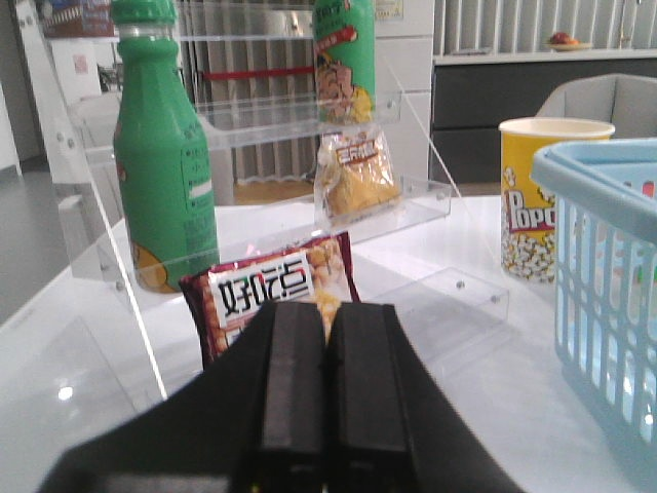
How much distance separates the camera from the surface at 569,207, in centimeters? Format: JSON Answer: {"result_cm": 37.8}
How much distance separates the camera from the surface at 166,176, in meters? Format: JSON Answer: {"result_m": 0.352}
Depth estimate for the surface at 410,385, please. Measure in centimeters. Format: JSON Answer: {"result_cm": 8.5}
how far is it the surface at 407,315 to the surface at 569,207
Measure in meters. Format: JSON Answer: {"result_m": 0.217}
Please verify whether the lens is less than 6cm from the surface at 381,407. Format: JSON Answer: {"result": false}
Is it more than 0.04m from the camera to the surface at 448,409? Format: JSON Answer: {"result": true}
